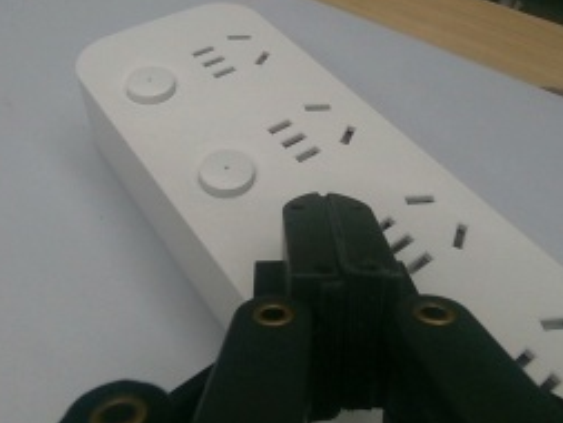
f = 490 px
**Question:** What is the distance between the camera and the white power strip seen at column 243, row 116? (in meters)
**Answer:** Roughly 0.14 meters from the viewpoint.

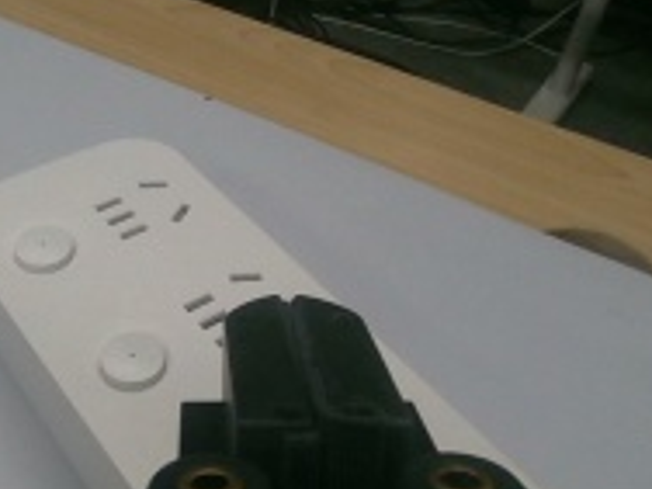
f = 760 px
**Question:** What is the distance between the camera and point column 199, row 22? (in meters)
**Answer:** Roughly 0.38 meters from the viewpoint.

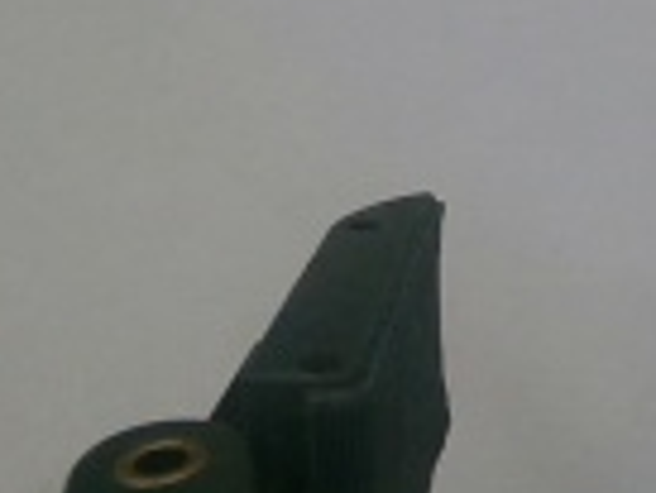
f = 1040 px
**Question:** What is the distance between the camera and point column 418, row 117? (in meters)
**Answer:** Roughly 0.25 meters from the viewpoint.

